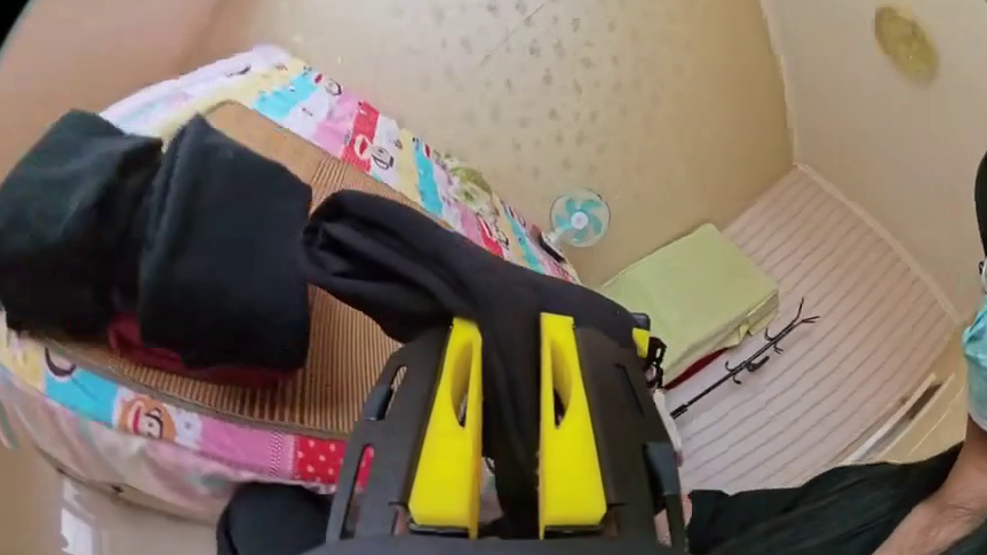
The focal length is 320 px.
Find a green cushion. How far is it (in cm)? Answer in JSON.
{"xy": [692, 294], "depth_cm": 244.2}
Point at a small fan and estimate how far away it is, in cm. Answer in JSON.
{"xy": [579, 217], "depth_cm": 200.9}
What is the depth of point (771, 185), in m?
2.534
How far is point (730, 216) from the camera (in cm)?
272.6
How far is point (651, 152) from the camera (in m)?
2.075
